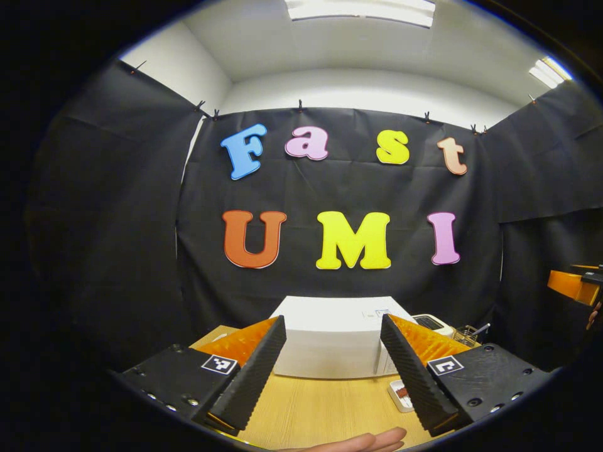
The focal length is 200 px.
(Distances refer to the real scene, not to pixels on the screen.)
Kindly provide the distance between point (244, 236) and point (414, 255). ~0.776 m.
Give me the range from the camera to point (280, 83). ~1.165 m.
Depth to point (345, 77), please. ~1.153 m.
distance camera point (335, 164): ~0.922 m.
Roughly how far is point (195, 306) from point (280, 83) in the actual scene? ~1.733 m.
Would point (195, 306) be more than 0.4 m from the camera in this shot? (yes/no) Yes.
